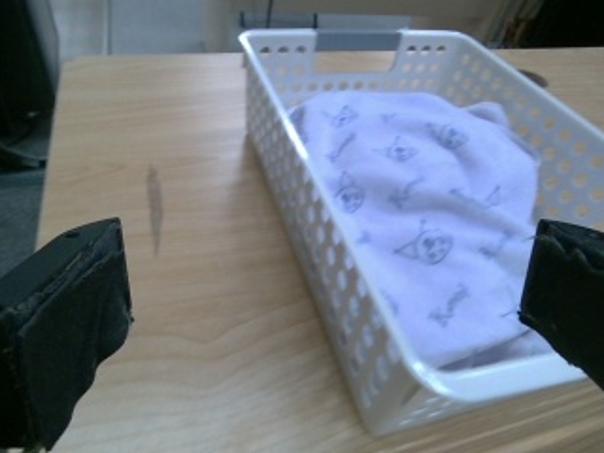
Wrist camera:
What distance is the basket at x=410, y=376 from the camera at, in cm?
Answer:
Looks like 14.2 cm.
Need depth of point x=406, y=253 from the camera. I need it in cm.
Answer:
Depth: 22.6 cm.
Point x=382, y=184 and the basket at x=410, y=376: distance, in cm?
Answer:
About 13.4 cm, straight-line.
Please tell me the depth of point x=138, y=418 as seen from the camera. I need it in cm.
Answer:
About 18.8 cm from the camera.
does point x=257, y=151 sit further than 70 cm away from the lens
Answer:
no
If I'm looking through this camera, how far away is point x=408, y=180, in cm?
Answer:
The camera is 24.7 cm from point x=408, y=180.
